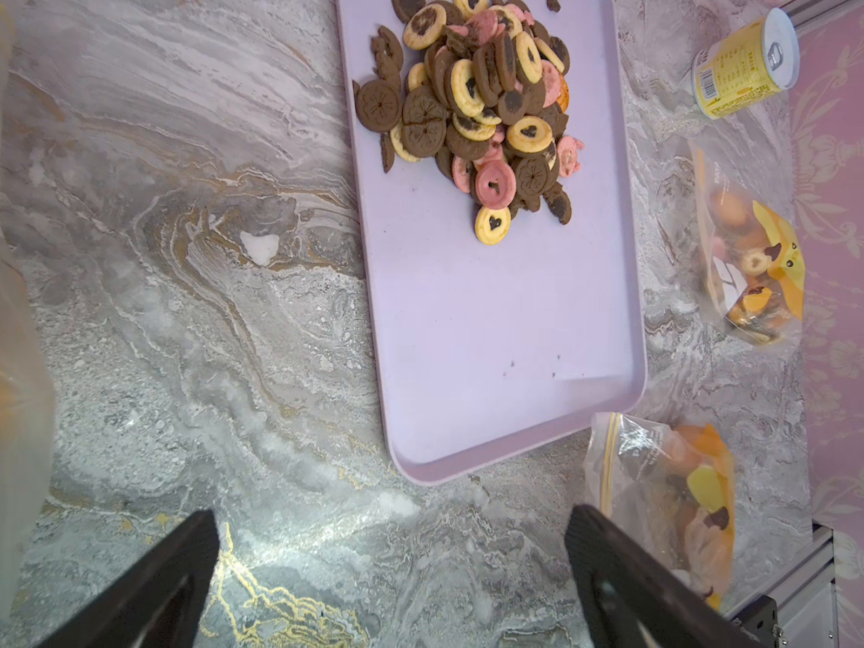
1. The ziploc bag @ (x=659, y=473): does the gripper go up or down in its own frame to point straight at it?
down
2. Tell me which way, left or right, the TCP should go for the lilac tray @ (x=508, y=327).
right
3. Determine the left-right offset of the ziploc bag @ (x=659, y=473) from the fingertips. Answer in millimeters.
right by 213 mm
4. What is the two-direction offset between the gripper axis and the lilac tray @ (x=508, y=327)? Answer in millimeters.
right by 90 mm / down by 47 mm
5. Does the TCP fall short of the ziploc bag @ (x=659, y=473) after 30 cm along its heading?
no
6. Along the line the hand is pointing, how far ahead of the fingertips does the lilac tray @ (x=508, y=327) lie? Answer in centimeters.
around 18.9 cm
